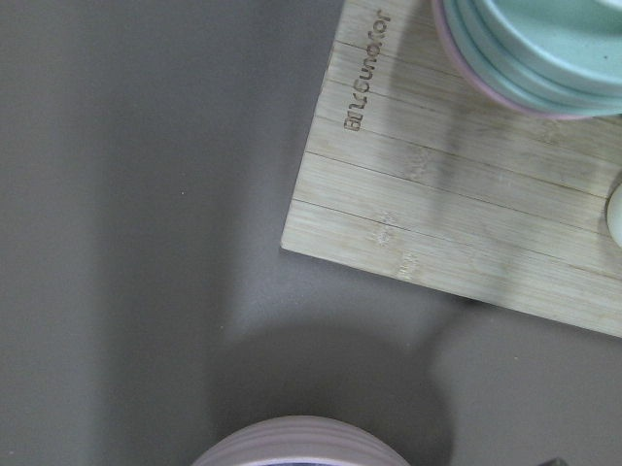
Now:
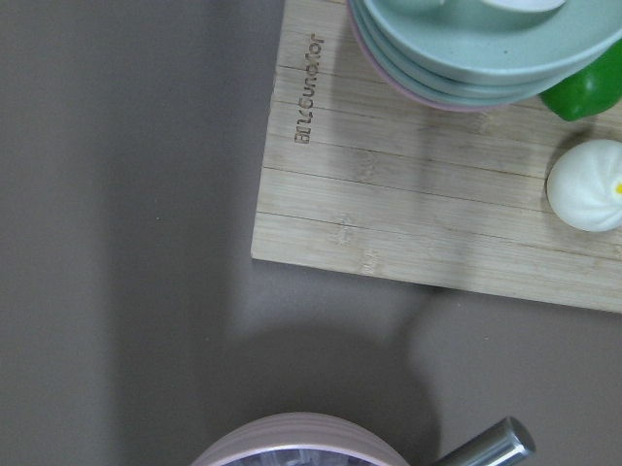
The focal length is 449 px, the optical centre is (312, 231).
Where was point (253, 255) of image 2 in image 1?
[283, 245]
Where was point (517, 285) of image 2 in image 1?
[559, 308]
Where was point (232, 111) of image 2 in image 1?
[278, 85]
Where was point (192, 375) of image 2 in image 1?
[202, 363]
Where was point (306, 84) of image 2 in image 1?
[364, 66]
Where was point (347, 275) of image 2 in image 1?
[379, 276]
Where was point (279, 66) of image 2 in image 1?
[337, 42]
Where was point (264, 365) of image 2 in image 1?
[279, 361]
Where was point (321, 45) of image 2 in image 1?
[387, 23]
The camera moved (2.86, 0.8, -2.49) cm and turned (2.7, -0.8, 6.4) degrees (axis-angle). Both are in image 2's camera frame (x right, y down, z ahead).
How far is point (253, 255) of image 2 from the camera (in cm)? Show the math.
In image 1: (283, 245)
Lens distortion: small
Corrected for the turn = (283, 245) rotated by (-2.7, 0.8, -6.4) degrees = (292, 269)
Parallax in x = 292 − 253 = 39 px
Pixels from centre = 292 − 312 = -20 px
Depth = (focal length × move right − pixels from centre × move ahead) / parallax = (449 × 2.86 − (-20) × (-2.49)) / 39 = (1284.14 − 49.8) / 39 = 1234.34 / 39 = 31.6 cm
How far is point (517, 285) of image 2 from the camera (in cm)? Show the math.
In image 1: (559, 308)
Lens distortion: small
Corrected for the turn = (559, 308) rotated by (-2.7, 0.8, -6.4) degrees = (578, 302)
Parallax in x = 578 − 517 = 61 px
Pixels from centre = 578 − 312 = 266 px
Depth = (focal length × move right − pixels from centre × move ahead) / parallax = (449 × 2.86 − 266 × (-2.49)) / 61 = (1284.14 − (-662.34)) / 61 = 1946.48 / 61 = 31.9 cm
